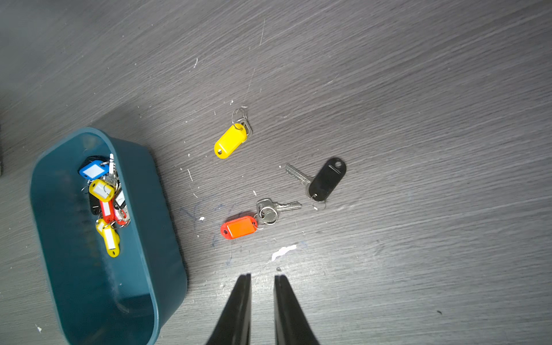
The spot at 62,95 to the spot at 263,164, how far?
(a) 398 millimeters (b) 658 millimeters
a
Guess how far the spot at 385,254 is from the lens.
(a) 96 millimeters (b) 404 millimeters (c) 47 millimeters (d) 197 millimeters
d
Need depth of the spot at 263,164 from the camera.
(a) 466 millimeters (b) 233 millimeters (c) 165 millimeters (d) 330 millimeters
b
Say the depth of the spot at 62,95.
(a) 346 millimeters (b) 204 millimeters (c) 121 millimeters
a
